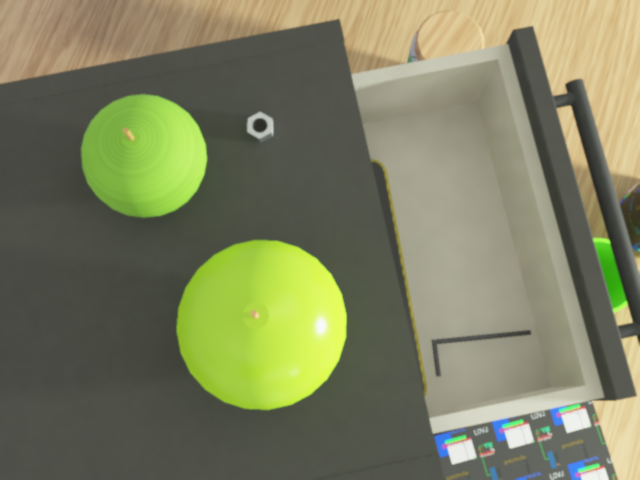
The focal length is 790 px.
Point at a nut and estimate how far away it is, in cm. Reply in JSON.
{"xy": [256, 120], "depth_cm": 41.5}
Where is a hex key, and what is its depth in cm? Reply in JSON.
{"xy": [470, 339], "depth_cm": 48.7}
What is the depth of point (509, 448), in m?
0.754
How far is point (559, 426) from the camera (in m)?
0.758
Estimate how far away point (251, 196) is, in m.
0.411
